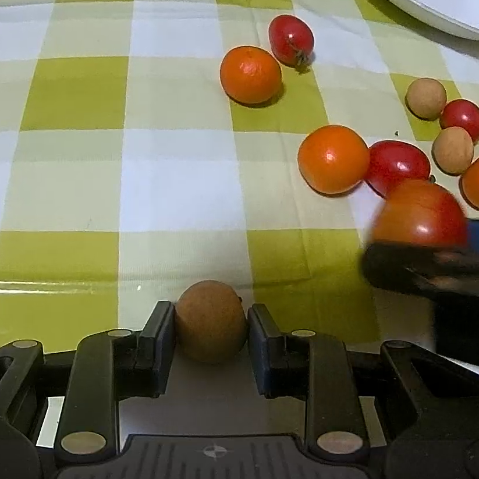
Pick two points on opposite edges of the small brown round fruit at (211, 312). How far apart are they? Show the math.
Real span ≈ 2.9 cm
Opposite edges: (211, 280), (211, 363)
Span in the image = 363 − 280 = 83 px
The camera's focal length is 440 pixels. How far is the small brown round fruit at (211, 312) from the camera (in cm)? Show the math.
Distance = focal length × real span ÷ span in the image = 440 × 2.9 ÷ 83 = 15.4 cm
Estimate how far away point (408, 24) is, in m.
0.295
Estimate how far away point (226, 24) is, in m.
0.266
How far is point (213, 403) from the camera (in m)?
0.157
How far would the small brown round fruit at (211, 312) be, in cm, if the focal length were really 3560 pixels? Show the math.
Distance = focal length × real span ÷ span in the image = 3560 × 2.9 ÷ 83 = 124.4 cm
